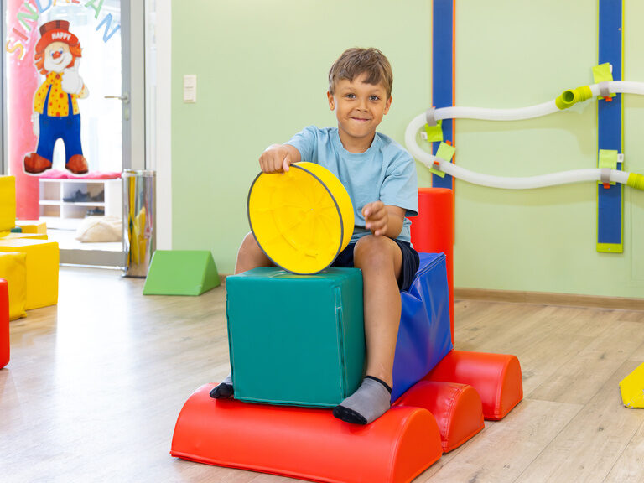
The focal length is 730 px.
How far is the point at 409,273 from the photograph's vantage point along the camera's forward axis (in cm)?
165

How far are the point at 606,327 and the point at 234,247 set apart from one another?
6.57 feet

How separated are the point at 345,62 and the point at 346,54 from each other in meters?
0.03

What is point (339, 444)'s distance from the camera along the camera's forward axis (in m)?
1.38

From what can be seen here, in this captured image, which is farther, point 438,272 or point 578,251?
point 578,251

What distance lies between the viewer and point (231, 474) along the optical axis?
1440 mm

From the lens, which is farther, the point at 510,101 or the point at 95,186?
the point at 95,186

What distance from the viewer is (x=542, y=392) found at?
1992mm

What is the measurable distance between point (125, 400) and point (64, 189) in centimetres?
334

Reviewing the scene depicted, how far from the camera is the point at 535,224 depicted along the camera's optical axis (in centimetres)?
336

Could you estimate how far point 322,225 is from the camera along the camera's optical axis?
1.50 m

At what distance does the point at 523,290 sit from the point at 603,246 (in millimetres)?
407

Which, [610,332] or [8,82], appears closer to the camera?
[610,332]

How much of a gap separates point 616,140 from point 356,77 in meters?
1.93

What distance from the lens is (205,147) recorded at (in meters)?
4.07

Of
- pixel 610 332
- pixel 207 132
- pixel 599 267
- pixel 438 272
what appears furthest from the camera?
pixel 207 132

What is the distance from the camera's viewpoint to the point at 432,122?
3.48 meters

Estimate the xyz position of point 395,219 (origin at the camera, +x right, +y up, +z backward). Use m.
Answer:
(0.16, 0.05, -1.60)

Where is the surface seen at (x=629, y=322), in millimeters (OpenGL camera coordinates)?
(1226, -323, -2926)

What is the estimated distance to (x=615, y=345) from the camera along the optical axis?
2520 millimetres

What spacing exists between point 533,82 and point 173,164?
2.01 meters

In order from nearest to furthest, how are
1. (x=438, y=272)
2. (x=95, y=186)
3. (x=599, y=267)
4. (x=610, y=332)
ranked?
(x=438, y=272)
(x=610, y=332)
(x=599, y=267)
(x=95, y=186)

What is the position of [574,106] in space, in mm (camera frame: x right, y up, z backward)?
(1114, 593, -3230)
